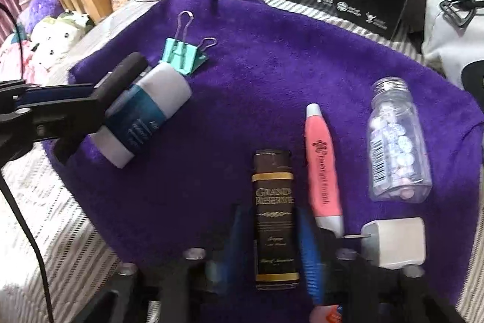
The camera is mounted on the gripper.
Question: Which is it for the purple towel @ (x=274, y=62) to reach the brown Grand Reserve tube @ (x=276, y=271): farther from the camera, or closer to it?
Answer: closer

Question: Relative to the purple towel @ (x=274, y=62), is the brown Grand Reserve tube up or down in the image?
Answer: down

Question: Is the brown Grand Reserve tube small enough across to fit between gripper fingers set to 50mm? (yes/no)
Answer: yes

